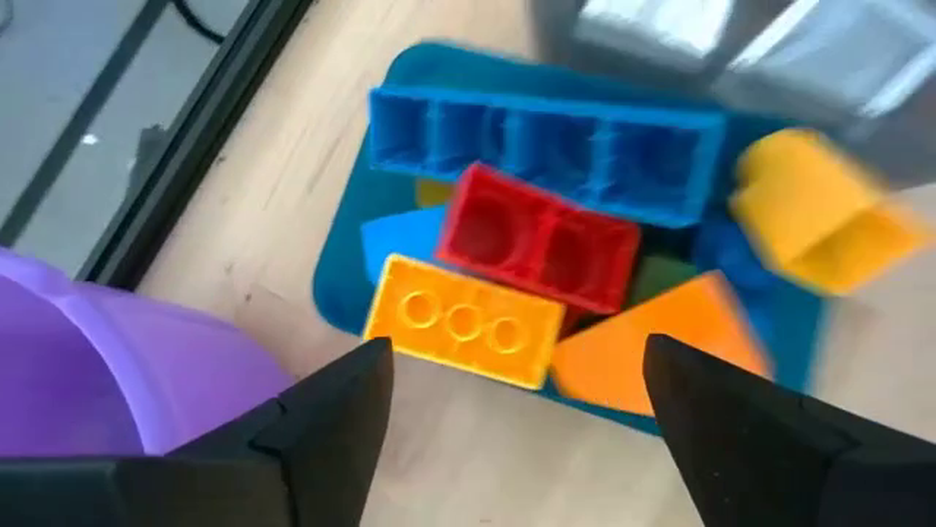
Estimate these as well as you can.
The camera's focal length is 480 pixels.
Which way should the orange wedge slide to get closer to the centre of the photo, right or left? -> Left
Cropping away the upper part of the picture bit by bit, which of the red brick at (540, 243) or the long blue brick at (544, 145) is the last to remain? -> The red brick
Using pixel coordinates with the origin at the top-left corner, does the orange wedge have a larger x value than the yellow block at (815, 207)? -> No
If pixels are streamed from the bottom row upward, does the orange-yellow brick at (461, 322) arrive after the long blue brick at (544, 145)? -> No
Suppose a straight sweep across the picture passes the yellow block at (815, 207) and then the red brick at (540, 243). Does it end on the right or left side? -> Left
